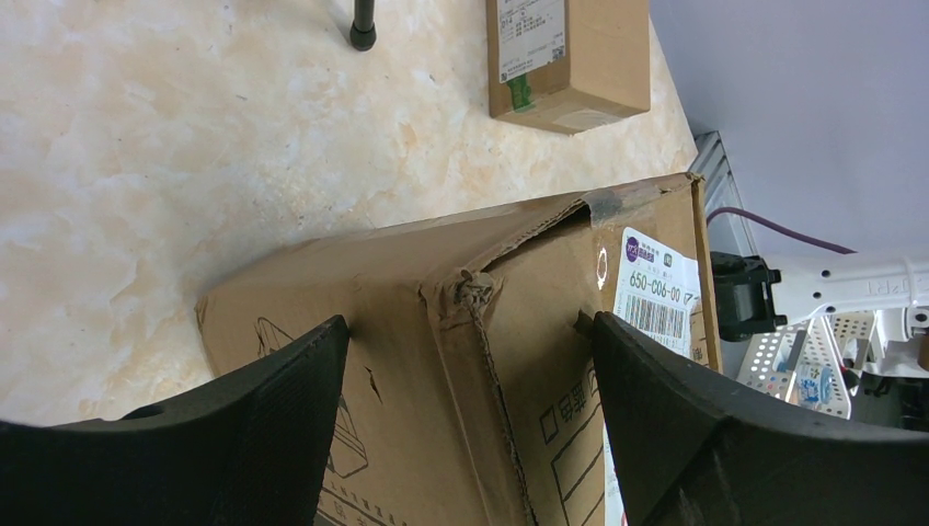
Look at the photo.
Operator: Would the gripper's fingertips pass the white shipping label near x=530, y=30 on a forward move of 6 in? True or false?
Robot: False.
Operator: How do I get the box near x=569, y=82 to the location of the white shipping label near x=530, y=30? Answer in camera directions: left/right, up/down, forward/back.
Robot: Left by 1.0 in, up by 2.2 in, forward by 1.1 in.
